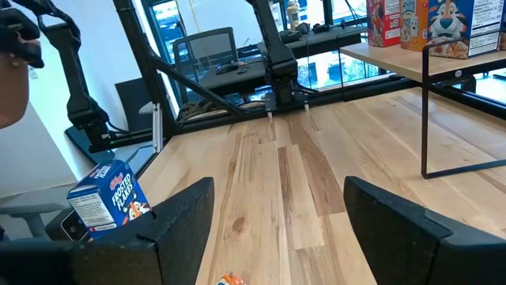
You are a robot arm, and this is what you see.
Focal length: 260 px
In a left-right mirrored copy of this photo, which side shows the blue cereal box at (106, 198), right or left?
right
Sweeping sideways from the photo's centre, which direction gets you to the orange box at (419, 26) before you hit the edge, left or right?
right
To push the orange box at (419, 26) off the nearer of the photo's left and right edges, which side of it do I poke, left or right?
left
